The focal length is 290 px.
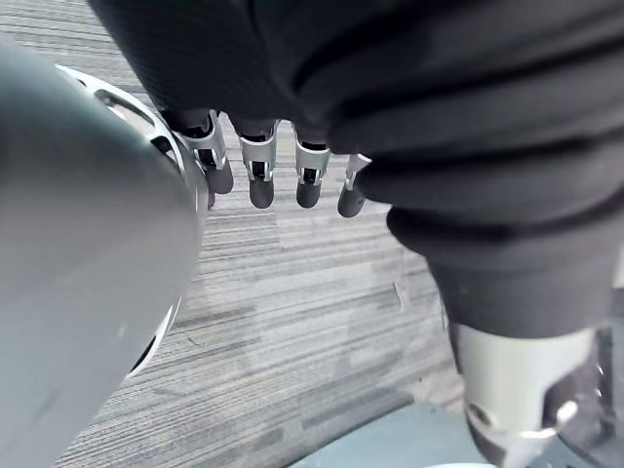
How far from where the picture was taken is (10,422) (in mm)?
62

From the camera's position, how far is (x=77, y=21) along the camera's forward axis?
0.494 meters

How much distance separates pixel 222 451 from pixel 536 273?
2.316 ft

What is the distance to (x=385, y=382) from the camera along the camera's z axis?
75.4cm

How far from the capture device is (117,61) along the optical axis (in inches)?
20.41

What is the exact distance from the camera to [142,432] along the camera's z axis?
53.1 centimetres

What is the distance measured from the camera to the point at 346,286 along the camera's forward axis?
70.7cm

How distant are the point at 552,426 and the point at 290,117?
0.400 feet

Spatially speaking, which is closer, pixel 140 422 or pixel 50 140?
pixel 50 140

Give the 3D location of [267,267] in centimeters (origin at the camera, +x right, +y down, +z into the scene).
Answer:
(-11.0, 4.9, 62.7)

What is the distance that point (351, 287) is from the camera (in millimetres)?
713

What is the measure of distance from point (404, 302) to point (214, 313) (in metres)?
0.476

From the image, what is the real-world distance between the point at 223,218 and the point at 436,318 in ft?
2.058

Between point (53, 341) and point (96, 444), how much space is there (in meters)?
0.622

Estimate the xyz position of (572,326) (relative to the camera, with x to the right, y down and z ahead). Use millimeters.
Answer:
(62, 20, 71)

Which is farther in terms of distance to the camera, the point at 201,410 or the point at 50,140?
the point at 201,410

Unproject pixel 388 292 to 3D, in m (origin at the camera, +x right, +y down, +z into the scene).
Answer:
(0.179, 0.122, 0.758)

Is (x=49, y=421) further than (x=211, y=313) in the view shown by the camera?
No

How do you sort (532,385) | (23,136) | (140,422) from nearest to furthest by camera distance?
(23,136) < (532,385) < (140,422)

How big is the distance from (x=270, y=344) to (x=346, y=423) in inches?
11.20

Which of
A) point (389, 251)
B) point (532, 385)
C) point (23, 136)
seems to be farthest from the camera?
point (389, 251)

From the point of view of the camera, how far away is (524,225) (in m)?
0.060

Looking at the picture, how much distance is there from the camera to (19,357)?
61 mm
